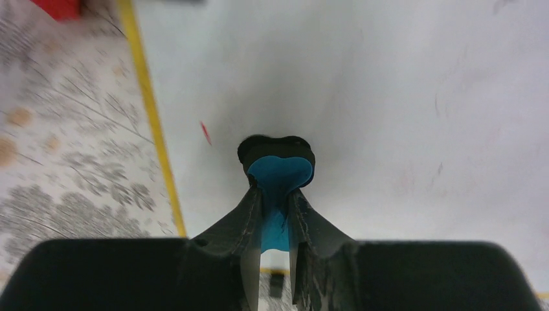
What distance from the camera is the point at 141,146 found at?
0.284m

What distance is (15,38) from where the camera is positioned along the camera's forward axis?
0.967 feet

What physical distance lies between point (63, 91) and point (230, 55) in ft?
0.869

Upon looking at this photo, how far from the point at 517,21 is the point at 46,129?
14.51 inches

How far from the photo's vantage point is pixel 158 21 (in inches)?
4.37

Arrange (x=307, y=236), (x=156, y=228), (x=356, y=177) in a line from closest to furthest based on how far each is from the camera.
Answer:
(x=307, y=236) → (x=356, y=177) → (x=156, y=228)

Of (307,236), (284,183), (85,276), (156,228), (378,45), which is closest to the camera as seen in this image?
(85,276)

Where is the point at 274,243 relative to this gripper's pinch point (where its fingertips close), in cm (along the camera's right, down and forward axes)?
(-0.1, 2.8, 0.1)

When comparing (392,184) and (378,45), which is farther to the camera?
(392,184)

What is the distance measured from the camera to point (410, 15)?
105mm

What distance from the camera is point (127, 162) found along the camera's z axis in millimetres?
280

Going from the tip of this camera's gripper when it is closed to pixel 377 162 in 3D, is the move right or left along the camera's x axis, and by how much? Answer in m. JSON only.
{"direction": "right", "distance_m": 0.057}

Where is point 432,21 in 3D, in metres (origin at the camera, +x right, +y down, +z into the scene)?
(0.059, -0.053, 0.106)

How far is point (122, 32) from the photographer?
0.994 feet

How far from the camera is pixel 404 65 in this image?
0.118 meters

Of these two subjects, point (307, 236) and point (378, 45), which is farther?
point (378, 45)

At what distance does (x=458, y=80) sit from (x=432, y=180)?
0.206 feet

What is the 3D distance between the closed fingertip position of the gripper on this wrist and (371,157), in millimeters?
56

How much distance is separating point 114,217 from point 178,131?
17.7 centimetres

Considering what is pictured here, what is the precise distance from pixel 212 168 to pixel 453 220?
0.529ft

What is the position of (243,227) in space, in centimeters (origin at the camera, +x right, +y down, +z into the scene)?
(-1.0, 2.1, 8.8)

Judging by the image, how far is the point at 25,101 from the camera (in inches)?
11.19

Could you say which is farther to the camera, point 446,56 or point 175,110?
point 175,110

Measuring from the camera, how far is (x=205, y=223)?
20.2cm

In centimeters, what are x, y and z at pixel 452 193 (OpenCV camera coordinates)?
(10.6, 2.1, 16.8)

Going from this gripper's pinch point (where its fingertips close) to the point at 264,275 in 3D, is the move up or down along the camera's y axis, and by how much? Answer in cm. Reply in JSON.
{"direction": "down", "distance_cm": 8.8}
